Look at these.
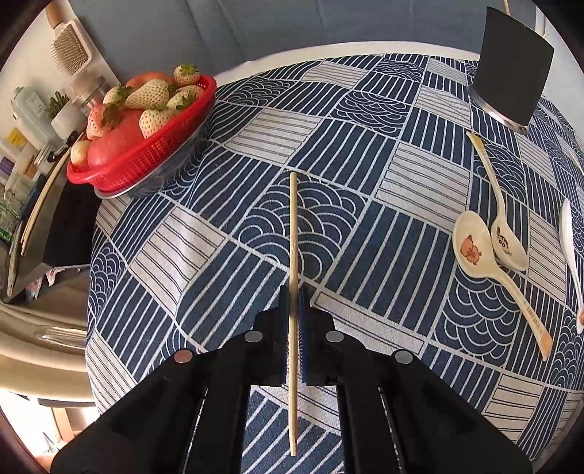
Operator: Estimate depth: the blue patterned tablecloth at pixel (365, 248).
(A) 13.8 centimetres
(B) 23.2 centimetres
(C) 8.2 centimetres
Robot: (A) 13.8 centimetres
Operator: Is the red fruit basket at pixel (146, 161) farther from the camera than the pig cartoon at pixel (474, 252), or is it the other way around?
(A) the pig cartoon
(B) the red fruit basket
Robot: (B) the red fruit basket
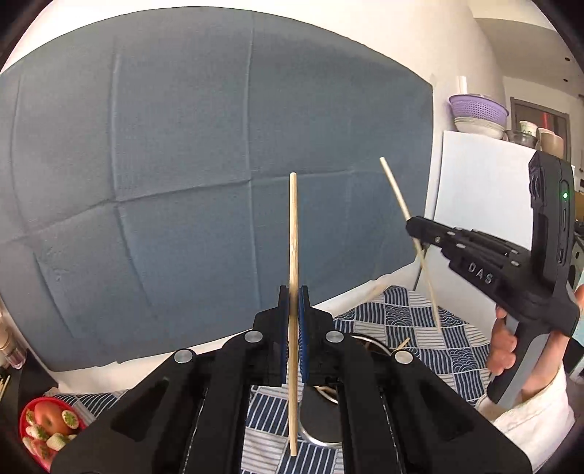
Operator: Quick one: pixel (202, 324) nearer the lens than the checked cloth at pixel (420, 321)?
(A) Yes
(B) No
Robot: (A) Yes
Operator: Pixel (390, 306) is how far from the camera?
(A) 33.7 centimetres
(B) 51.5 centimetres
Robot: (B) 51.5 centimetres
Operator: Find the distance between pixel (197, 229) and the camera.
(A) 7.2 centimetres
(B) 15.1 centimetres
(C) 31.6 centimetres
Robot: (C) 31.6 centimetres
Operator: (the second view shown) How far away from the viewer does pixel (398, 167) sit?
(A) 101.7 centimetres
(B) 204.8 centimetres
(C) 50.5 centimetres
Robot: (C) 50.5 centimetres
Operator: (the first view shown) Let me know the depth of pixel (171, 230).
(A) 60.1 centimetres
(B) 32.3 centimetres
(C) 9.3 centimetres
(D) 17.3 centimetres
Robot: (D) 17.3 centimetres
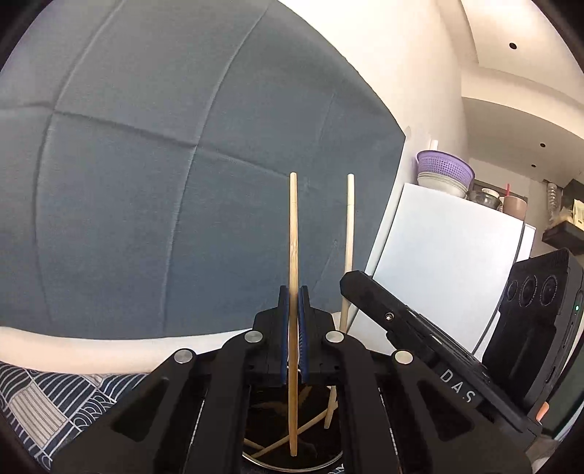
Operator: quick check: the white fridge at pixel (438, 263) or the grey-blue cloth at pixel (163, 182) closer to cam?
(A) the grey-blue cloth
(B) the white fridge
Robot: (A) the grey-blue cloth
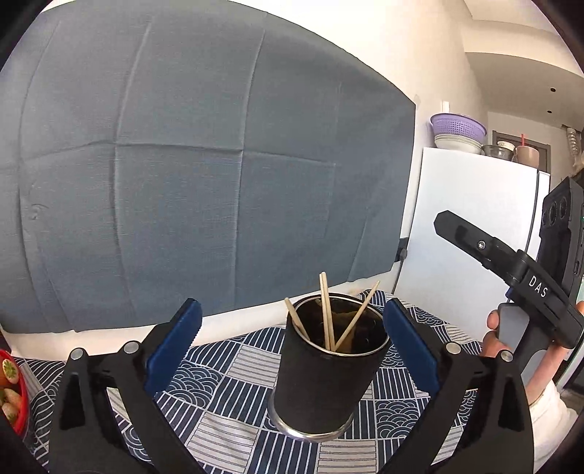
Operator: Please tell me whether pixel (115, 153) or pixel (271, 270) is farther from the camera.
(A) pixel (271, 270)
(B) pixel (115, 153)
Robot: (A) pixel (271, 270)
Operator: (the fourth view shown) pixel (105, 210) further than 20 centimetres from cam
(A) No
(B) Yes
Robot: (B) Yes
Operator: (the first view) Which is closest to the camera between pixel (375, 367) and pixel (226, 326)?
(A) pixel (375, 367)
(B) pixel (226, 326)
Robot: (A) pixel (375, 367)
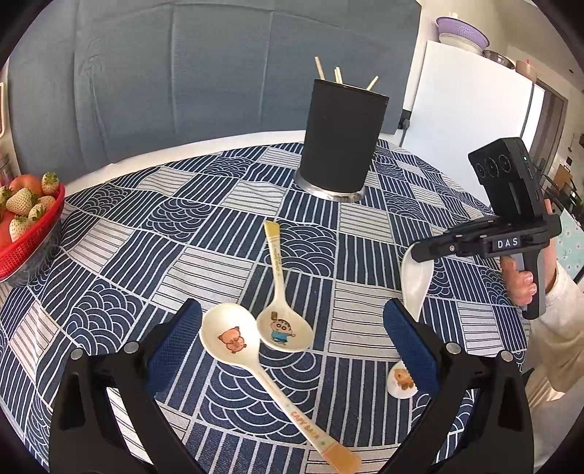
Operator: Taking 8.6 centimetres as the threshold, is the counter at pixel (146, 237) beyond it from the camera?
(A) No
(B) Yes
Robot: (B) Yes
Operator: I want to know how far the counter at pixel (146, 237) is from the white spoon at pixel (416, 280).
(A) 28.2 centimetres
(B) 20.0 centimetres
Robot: (A) 28.2 centimetres
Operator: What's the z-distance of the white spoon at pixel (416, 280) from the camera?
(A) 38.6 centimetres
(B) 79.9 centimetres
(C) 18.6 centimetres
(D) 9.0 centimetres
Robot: (C) 18.6 centimetres
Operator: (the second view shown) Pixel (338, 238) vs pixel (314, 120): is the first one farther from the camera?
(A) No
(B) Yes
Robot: (B) Yes
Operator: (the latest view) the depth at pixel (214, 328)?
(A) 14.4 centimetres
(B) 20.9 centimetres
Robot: (A) 14.4 centimetres
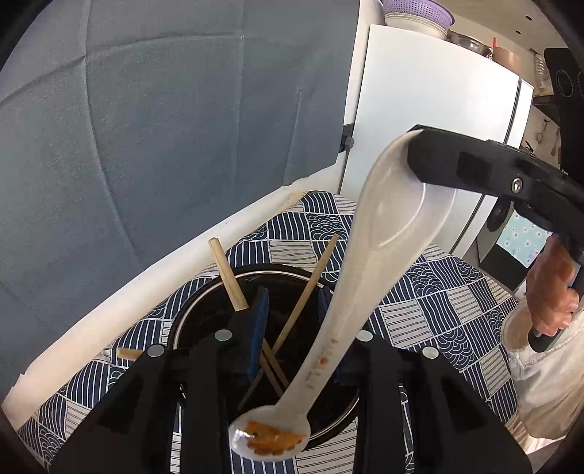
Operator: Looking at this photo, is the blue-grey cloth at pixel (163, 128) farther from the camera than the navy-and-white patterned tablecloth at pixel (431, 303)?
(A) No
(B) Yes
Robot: (A) No
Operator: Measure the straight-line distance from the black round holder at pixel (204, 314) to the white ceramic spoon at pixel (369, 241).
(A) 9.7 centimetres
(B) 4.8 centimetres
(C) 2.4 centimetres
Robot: (A) 9.7 centimetres
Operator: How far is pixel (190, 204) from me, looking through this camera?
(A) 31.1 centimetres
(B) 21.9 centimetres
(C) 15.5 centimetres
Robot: (A) 31.1 centimetres
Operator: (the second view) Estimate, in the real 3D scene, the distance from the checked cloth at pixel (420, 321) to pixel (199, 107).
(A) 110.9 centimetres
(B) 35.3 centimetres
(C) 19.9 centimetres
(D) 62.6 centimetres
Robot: (D) 62.6 centimetres
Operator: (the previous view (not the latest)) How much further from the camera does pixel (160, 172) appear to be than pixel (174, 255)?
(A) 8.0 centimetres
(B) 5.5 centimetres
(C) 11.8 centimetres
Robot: (C) 11.8 centimetres
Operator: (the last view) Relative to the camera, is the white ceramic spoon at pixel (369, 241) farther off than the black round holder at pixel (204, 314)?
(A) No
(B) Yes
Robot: (A) No
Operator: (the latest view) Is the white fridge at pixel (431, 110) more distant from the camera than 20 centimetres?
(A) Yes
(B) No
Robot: (A) Yes
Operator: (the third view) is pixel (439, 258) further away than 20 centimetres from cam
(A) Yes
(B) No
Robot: (A) Yes
